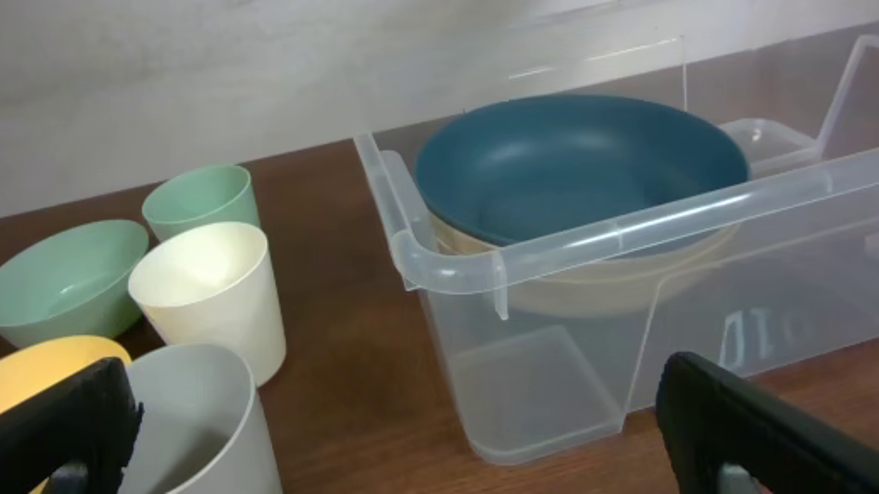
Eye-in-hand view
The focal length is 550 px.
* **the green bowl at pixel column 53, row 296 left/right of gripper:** Left.
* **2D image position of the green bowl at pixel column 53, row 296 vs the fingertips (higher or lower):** Higher.
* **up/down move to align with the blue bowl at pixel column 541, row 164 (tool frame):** Down: 9.9 cm.
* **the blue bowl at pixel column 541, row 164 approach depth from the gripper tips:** 32.5 cm.
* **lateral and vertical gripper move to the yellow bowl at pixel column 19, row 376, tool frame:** Left: 22.0 cm; down: 16.2 cm.
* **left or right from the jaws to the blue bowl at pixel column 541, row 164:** Right.
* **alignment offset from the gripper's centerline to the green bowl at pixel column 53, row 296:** Left: 27.8 cm; down: 19.5 cm.
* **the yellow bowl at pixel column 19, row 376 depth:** 31.3 cm.
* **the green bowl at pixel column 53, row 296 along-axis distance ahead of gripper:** 28.1 cm.
